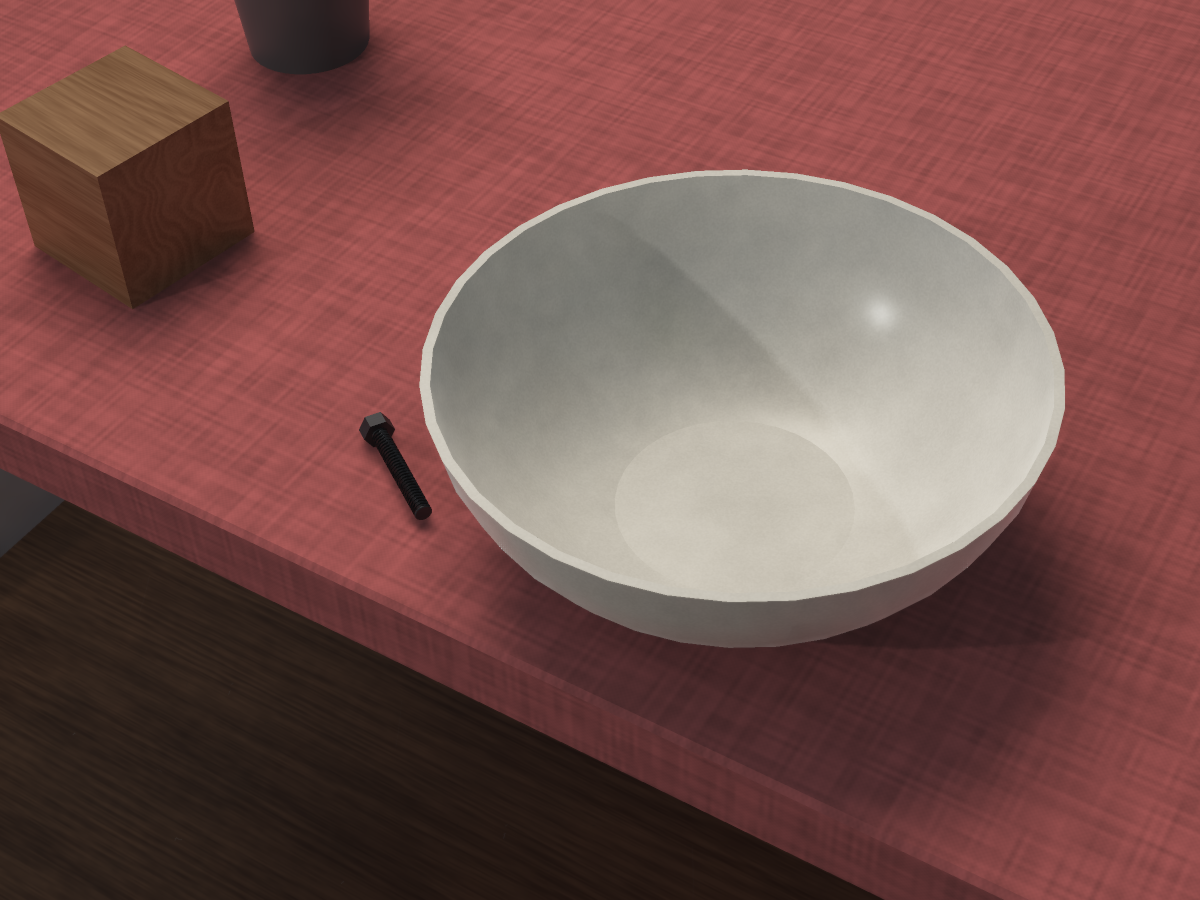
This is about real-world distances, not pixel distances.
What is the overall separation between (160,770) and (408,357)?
2.599 feet

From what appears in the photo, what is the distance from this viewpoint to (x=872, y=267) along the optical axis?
0.590 metres

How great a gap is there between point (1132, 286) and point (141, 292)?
0.351 metres

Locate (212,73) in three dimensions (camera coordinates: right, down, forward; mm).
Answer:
(-161, -156, 758)

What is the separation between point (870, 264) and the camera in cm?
59.0

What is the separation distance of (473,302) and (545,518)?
7.0cm

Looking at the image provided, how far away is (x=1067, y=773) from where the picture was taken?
49.8cm

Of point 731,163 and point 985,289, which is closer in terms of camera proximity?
point 985,289

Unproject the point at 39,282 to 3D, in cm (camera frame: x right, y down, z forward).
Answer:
(-20.4, -6.1, 66.3)

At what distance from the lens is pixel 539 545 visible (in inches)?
18.77

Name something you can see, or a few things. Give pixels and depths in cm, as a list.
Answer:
- bowl (741, 403): 59.9 cm

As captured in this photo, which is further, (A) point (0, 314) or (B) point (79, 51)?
(B) point (79, 51)

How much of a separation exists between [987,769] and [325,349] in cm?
27.0

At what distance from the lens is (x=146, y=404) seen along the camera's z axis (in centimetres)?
61.5

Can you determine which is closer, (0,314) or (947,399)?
(947,399)

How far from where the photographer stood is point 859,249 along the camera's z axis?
1.936ft

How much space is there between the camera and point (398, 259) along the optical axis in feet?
2.187

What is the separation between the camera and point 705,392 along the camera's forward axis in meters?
0.602
